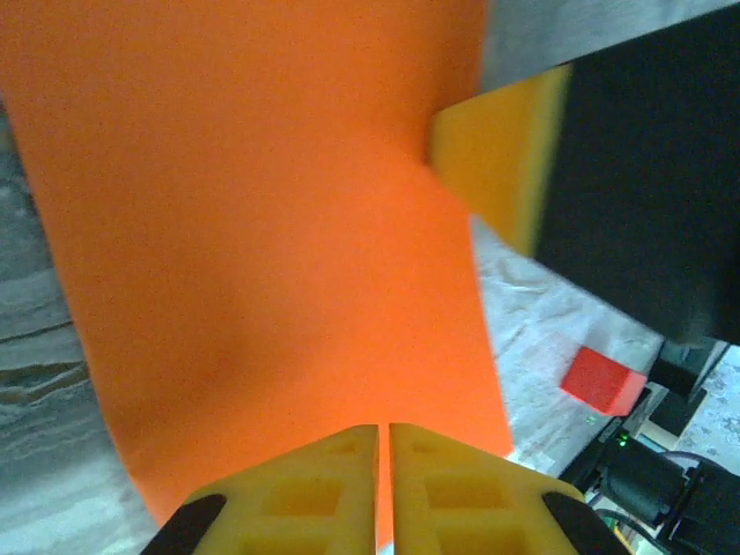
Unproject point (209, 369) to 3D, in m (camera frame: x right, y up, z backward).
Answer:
(-0.034, -0.019, -0.093)

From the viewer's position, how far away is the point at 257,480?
0.067 meters

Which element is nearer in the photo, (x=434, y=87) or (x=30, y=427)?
(x=30, y=427)

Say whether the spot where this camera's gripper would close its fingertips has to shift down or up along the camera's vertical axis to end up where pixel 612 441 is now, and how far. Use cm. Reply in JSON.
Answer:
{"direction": "down", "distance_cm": 11.8}

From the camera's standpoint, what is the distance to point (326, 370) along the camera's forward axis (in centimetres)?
11.8

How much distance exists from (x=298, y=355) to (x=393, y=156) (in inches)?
2.05

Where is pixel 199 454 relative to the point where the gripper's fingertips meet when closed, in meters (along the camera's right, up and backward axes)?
(-0.040, -0.004, -0.007)

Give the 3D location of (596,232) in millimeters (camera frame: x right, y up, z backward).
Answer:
(40, 8, -82)

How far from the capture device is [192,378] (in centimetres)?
9.1

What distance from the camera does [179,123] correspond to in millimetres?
71

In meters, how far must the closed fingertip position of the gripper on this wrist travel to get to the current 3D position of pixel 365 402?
0.043

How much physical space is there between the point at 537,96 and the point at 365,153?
3.7cm

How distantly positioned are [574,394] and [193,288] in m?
0.245

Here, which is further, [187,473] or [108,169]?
[187,473]

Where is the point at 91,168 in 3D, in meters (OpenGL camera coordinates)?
(-0.041, 0.016, -0.065)

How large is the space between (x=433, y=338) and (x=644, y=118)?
0.092m

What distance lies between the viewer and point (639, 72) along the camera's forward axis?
0.071m

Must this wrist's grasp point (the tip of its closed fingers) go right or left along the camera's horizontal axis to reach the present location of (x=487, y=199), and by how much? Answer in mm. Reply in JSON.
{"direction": "right", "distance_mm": 22}

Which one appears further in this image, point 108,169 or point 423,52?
point 423,52

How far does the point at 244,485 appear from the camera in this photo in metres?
0.066

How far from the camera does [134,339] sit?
80mm

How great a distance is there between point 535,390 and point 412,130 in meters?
0.183

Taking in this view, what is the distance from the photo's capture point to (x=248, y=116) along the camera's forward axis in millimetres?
78

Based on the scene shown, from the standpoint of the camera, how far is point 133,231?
0.073 m
